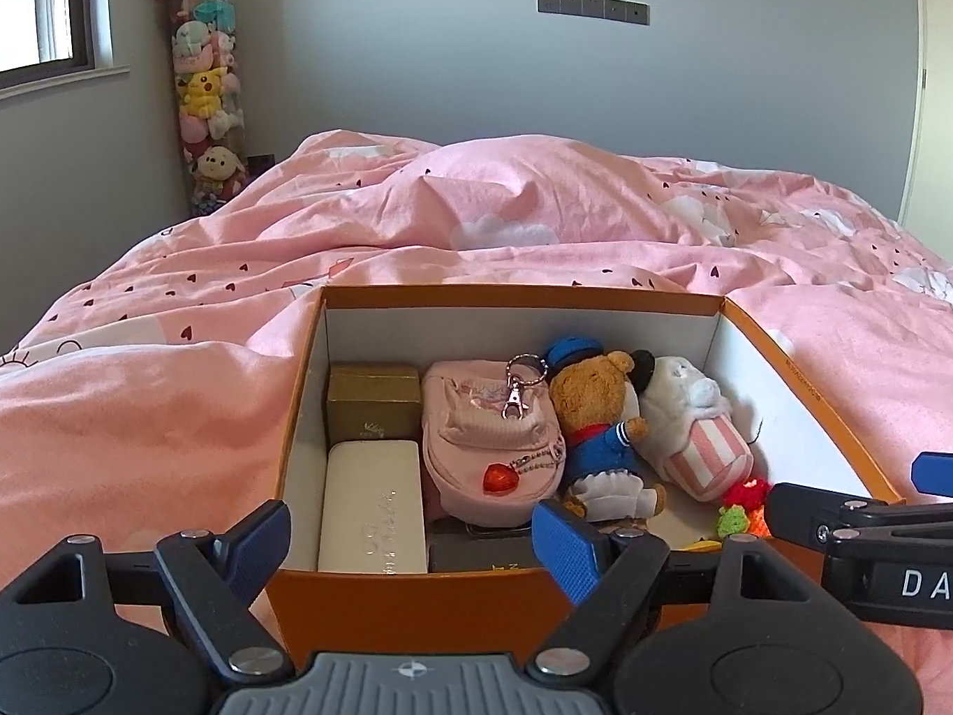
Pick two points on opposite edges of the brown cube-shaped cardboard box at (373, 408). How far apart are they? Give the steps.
True size: about 5.0 cm
Edge pixels: (373, 364), (373, 438)
Size in pixels = 438 - 364 = 74 px
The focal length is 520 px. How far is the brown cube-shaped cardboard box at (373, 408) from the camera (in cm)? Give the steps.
Distance = focal length * true size / size in pixels = 520 * 5.0 / 74 = 35.1 cm
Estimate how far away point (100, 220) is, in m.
1.447
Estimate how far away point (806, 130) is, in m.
1.534
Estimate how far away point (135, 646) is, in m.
0.057
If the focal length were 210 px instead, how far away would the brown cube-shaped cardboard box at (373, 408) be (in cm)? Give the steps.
Distance = focal length * true size / size in pixels = 210 * 5.0 / 74 = 14.2 cm
